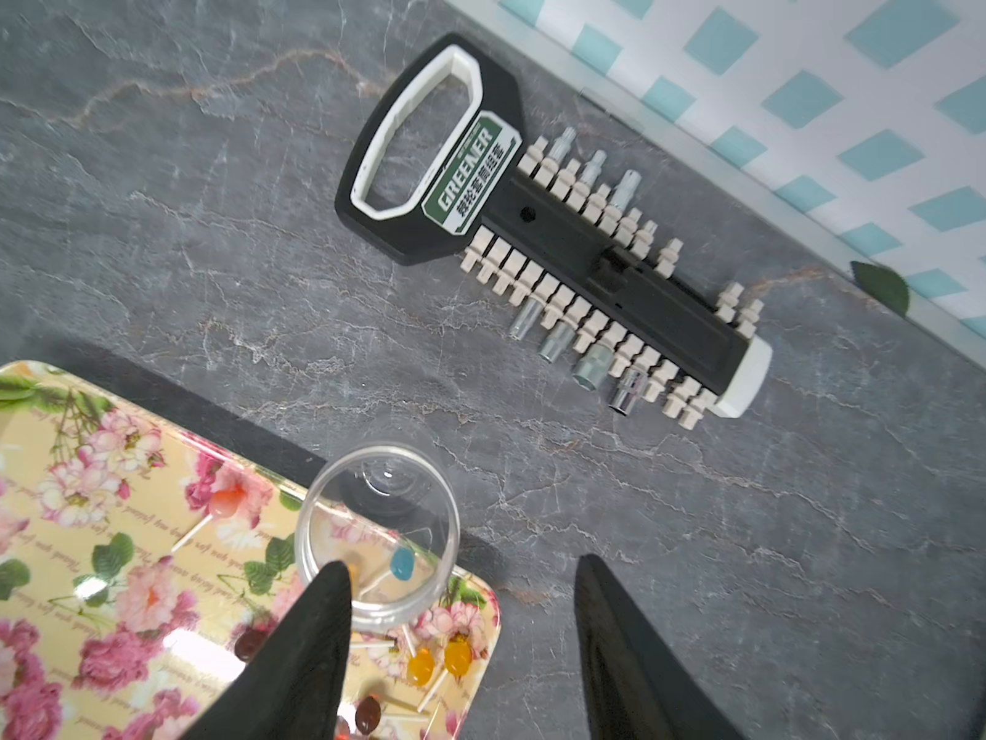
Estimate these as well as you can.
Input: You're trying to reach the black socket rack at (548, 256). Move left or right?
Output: right
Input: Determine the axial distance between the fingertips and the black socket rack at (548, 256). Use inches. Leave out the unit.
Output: 7.3
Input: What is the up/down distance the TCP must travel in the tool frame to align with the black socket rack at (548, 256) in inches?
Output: up by 1.1
